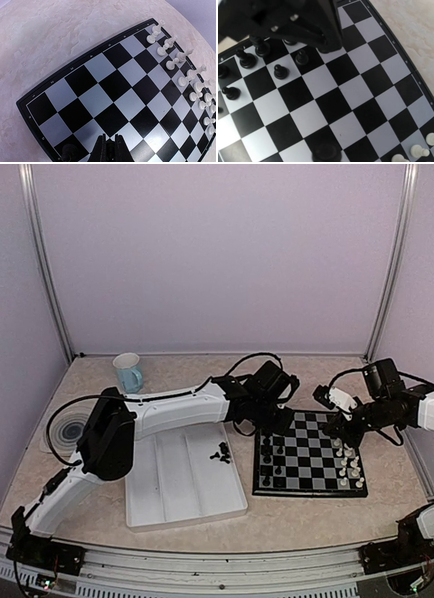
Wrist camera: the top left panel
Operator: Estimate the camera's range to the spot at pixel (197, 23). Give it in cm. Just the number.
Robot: 30.2
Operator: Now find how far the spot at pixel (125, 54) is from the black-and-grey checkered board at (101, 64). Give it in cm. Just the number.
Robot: 3.9
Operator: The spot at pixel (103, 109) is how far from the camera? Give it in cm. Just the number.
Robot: 14.3
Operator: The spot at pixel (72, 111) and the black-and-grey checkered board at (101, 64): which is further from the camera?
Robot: black-and-grey checkered board at (101, 64)
